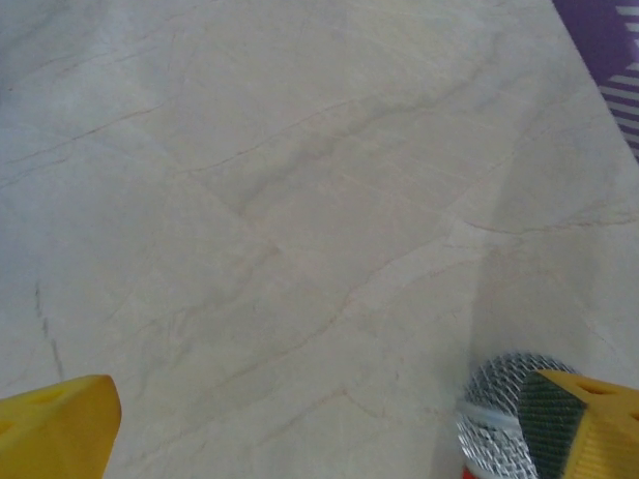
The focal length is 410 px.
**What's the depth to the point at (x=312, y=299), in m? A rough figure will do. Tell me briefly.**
Relative to the camera, the point at (x=312, y=299) sits at a depth of 0.17 m.

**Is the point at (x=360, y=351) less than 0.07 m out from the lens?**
no

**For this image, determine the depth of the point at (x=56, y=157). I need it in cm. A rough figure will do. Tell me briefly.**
The camera sees the point at (x=56, y=157) at a depth of 16 cm.

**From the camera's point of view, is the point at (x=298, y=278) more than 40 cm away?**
no

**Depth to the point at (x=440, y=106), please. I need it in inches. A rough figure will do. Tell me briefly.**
The distance between the lens and the point at (x=440, y=106) is 8 in.

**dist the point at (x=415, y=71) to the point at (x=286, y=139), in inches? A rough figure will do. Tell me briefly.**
Straight-line distance, the point at (x=415, y=71) to the point at (x=286, y=139): 3 in.

